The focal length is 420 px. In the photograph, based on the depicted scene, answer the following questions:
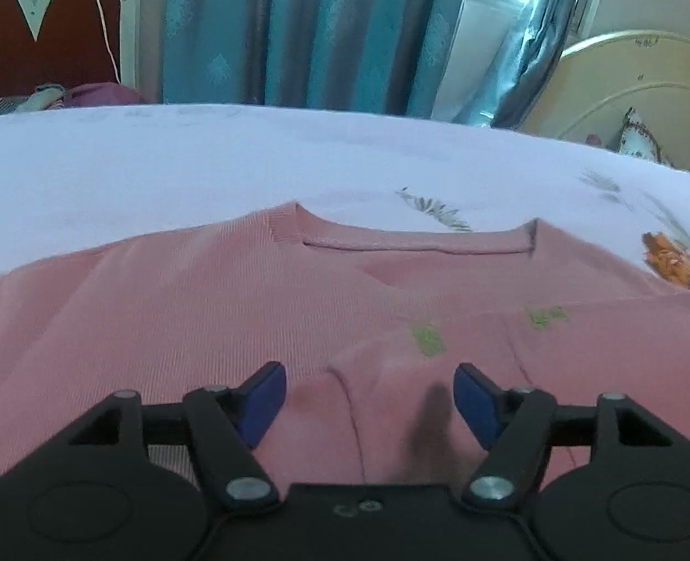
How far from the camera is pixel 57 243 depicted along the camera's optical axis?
0.211 m

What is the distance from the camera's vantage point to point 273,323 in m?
0.191

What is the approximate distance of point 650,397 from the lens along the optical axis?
182 mm

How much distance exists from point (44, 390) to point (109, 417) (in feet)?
0.305

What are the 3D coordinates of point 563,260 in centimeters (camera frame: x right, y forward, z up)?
(15.4, 26.3, 1.4)

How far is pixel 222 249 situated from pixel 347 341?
0.087 metres

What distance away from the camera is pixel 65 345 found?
6.28 inches

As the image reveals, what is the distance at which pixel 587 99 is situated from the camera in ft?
3.875

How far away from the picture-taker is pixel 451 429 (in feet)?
0.528

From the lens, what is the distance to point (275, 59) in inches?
41.80

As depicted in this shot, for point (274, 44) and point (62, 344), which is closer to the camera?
point (62, 344)

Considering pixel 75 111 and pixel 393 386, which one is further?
pixel 75 111

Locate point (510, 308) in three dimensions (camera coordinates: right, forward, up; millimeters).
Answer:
(94, 221, -16)

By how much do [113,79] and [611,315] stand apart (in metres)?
1.401

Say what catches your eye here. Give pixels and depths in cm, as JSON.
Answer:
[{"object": "white floral bedsheet", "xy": [214, 162], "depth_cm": 30.0}]

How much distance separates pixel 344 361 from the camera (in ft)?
0.589

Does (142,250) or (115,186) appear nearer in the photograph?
(142,250)

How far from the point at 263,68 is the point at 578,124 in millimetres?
1103
